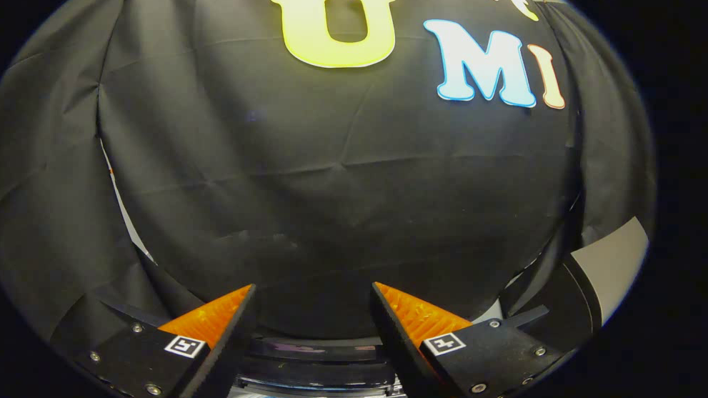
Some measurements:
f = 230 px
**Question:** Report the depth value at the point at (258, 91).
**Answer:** 17.9 inches.

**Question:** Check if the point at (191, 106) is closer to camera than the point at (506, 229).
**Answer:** Yep.

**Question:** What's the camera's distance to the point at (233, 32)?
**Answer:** 14.3 inches.

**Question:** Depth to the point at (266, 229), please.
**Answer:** 23.1 inches.

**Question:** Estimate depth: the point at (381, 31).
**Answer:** 17.8 inches.

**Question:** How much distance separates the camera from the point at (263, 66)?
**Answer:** 17.2 inches.

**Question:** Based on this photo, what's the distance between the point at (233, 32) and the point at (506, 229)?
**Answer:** 42.7 inches.

